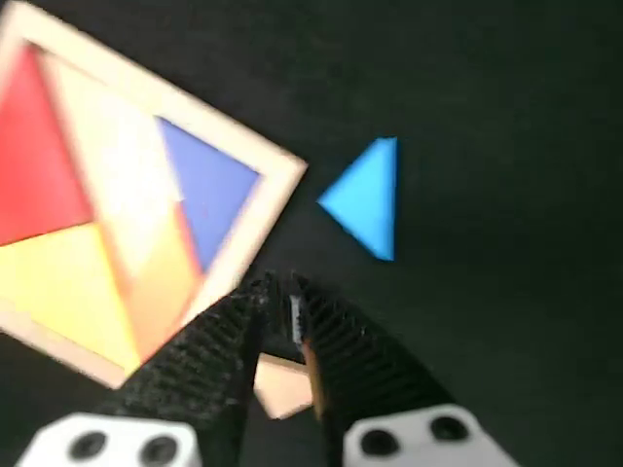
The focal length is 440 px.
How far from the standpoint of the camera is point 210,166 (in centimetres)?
17.2

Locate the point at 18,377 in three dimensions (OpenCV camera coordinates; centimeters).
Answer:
(-12.7, 6.6, 19.5)

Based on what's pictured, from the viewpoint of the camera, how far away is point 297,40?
0.17 metres

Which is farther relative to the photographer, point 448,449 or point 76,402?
point 76,402

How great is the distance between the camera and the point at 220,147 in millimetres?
171

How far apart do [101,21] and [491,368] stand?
0.21m

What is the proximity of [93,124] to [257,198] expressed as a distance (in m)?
0.07

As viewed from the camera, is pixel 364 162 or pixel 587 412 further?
pixel 587 412

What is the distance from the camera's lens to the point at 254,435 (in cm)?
20.2

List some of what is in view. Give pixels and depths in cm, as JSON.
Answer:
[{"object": "blue triangle", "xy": [364, 198], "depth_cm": 17.2}]

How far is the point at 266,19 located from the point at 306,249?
0.09 m

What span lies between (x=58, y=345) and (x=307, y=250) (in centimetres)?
11.3

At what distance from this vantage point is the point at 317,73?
0.559 ft

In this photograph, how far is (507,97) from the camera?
0.564 ft

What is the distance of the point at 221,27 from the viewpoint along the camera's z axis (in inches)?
6.60

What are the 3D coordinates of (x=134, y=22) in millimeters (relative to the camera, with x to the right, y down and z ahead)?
(-65, -77, 168)

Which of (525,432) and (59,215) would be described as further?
(525,432)

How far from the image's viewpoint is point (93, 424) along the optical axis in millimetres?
77
